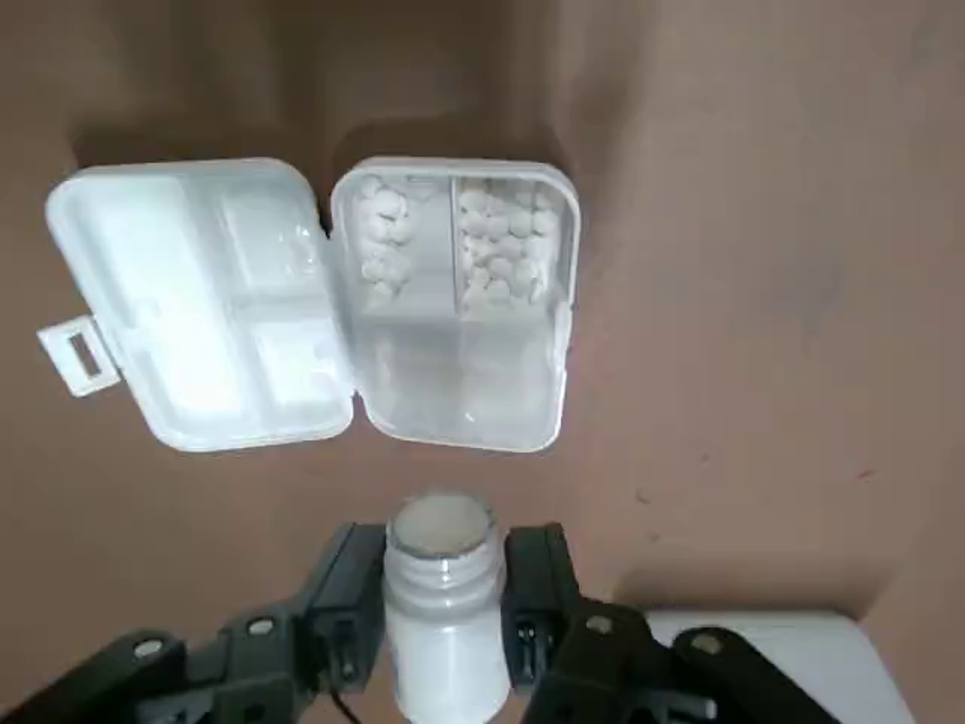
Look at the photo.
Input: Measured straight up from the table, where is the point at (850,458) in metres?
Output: It's 0.000 metres up.
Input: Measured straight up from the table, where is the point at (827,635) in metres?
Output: Its height is 0.018 metres.
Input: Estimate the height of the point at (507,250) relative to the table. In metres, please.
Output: Its height is 0.016 metres.
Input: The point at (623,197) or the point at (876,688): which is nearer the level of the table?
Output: The point at (623,197) is lower.
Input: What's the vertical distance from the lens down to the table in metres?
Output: It's 0.180 metres up.
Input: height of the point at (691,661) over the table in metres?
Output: Its height is 0.138 metres.
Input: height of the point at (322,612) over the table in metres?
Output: Its height is 0.124 metres.
